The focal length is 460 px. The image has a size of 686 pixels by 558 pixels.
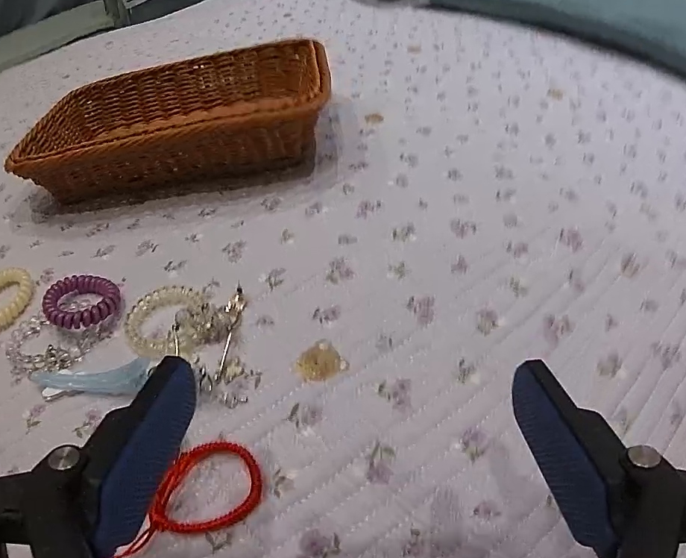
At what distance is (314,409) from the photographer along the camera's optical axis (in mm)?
193

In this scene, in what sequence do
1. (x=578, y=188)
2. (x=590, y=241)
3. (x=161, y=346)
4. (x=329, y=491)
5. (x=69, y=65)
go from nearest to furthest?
(x=329, y=491) → (x=161, y=346) → (x=590, y=241) → (x=578, y=188) → (x=69, y=65)

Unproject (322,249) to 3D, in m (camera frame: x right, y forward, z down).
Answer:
(-0.012, 0.275, -0.018)

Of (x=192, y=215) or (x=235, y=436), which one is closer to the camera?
(x=235, y=436)

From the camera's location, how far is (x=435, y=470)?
16.7 centimetres

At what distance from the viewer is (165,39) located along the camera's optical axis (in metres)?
0.767

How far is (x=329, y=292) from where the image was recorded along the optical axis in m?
0.247

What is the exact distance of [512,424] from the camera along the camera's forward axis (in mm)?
178

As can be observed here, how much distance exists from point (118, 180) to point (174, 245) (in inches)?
3.97

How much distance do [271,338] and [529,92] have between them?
407mm

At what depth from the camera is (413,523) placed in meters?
0.152

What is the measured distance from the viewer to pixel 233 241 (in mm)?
292

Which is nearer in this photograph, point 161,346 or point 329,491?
point 329,491

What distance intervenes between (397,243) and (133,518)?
223 mm

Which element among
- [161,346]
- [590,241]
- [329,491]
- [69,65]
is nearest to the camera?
[329,491]

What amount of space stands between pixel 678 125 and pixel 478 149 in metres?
0.260

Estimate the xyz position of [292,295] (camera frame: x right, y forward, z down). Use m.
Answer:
(-0.027, 0.248, 0.009)

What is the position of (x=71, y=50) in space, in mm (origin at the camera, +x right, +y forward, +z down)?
(-659, 859, -530)

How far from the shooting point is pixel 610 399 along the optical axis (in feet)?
0.584

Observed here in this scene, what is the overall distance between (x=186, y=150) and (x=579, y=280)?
282 millimetres

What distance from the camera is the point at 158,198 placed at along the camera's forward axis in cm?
34.7

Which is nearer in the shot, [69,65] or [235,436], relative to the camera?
[235,436]

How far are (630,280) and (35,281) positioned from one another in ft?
1.277
